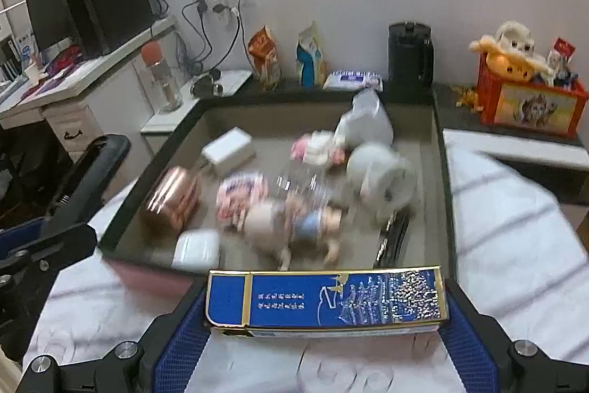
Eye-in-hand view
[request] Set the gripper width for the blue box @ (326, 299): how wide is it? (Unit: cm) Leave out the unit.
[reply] 2.0
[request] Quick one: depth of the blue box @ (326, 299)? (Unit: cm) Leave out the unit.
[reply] 10.1
